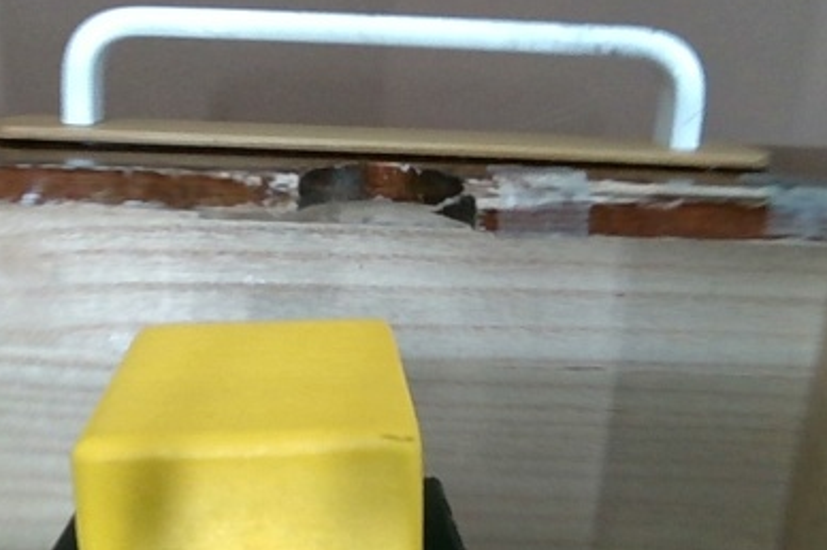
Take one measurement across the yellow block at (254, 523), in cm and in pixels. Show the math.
Physical span ~ 4.9 cm
Endpoints: (77, 523), (420, 523)
Span in pixels = 420 - 77 = 343 px
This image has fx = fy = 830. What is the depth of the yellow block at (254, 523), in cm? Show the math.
Distance from the camera = focal length * physical span / span in pixels = 830 * 4.9 / 343 = 11.9 cm
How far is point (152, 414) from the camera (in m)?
0.124
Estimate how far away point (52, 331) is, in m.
0.261
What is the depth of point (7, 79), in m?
0.355
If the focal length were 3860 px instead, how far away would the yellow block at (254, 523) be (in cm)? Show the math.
Distance from the camera = focal length * physical span / span in pixels = 3860 * 4.9 / 343 = 55.1 cm
